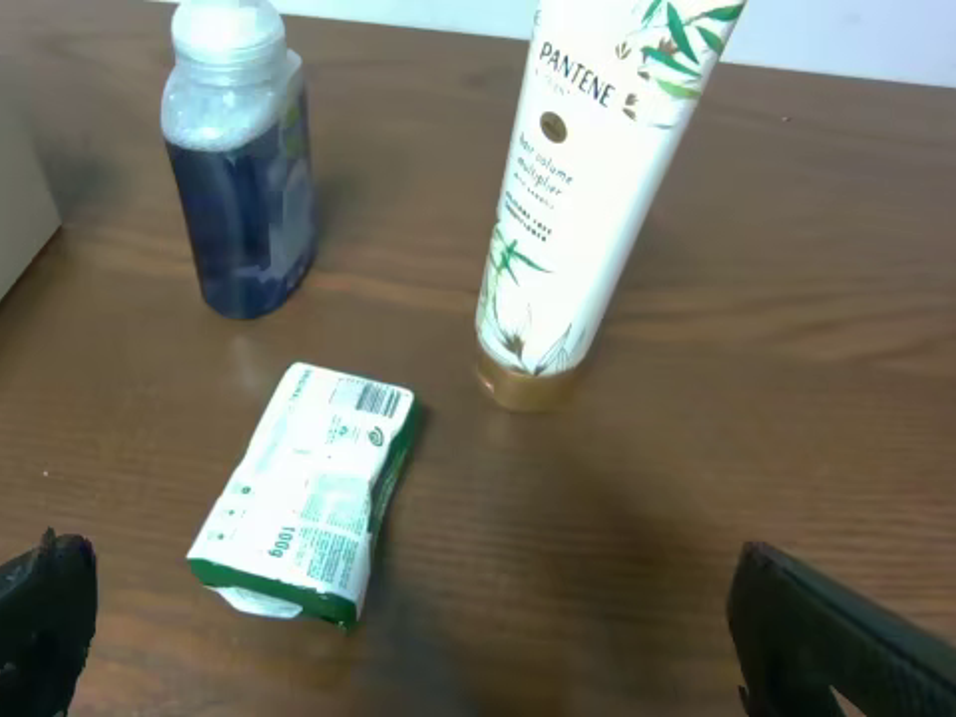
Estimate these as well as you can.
To center the gripper on the white Pantene tube located at (624, 52), go left or right?
a. left
b. right

b.

How far is the fingertip position from the green-white packet located at (283, 546)?
a. 0.023m
b. 0.066m
c. 0.112m
d. 0.039m

c.

How far forward along the gripper's axis does the white Pantene tube located at (624, 52) sit relative to the gripper's fingertips?
a. 0.069m
b. 0.111m
c. 0.043m
d. 0.177m

b.

